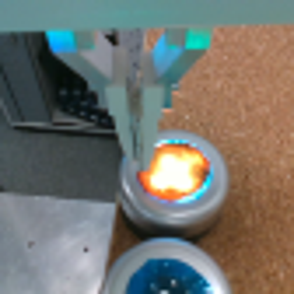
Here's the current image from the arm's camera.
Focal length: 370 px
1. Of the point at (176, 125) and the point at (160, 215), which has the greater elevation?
the point at (160, 215)
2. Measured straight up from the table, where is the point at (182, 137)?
1.5in
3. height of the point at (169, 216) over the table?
1.4in
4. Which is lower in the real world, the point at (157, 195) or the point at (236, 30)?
the point at (236, 30)
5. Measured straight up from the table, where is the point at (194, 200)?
1.4in
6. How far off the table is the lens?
8.9in
